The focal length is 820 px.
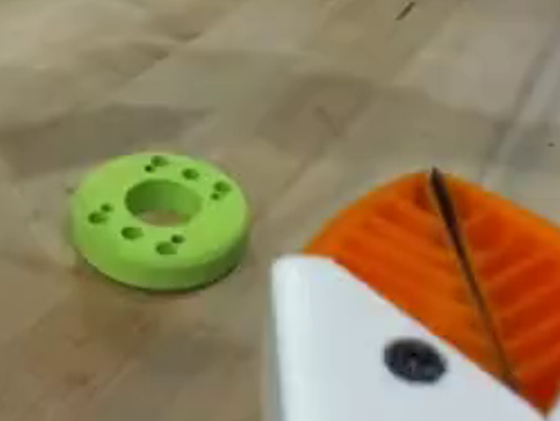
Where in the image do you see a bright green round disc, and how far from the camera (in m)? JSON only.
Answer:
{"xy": [163, 217], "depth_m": 0.422}

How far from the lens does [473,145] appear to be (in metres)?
0.53

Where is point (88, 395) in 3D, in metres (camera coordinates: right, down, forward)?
(-0.078, 0.075, 0.337)

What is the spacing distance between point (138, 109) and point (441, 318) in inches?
15.71

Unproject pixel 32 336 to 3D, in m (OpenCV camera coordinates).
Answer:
(-0.107, 0.054, 0.354)

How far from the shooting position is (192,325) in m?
0.38

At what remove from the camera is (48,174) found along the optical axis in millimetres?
440

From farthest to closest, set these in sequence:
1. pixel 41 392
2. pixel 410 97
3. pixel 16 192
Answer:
pixel 410 97
pixel 16 192
pixel 41 392

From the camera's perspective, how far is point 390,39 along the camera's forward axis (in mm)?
633

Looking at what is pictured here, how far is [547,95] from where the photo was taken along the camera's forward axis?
599 mm

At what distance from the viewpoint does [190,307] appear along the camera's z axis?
38.3cm

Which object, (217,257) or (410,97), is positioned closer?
(217,257)

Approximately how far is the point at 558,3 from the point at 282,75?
1.044 ft

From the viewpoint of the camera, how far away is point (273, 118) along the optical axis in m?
0.52

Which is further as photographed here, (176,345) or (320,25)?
(320,25)

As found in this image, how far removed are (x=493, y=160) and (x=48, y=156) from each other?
0.895 ft

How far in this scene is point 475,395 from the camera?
4.39 inches

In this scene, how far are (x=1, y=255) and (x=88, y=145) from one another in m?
0.10
